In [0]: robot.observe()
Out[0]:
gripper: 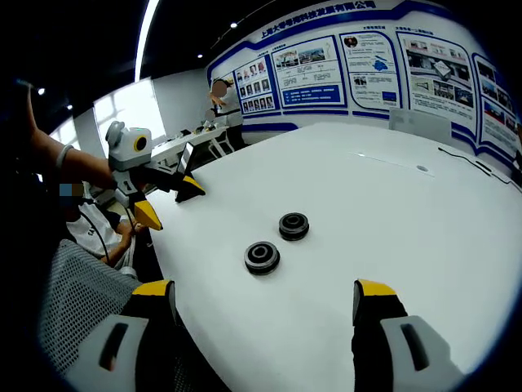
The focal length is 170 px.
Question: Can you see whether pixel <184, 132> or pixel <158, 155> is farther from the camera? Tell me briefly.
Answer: Pixel <184, 132>.

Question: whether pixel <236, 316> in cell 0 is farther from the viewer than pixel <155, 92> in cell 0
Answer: No.

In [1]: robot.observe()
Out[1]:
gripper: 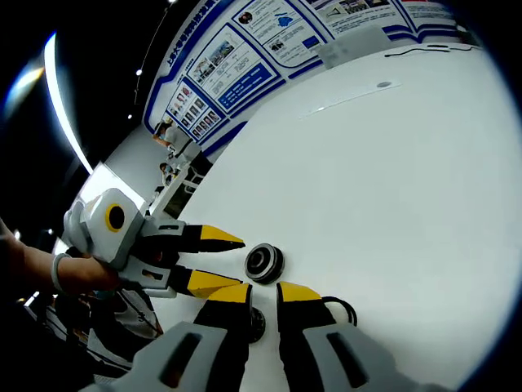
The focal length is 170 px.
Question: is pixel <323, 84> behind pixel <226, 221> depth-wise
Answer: Yes.

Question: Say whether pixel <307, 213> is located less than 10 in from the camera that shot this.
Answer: Yes.

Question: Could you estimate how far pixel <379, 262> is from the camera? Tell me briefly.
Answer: 4.2 in.

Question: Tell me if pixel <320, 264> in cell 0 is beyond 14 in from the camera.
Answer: No.

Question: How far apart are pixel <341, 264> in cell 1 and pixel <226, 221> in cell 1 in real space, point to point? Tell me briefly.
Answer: Around 9.0 in.

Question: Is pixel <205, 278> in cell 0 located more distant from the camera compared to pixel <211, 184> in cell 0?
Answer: No.

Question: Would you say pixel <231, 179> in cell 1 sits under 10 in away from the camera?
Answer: No.

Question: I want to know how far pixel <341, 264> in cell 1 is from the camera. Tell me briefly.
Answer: The depth is 5.1 in.

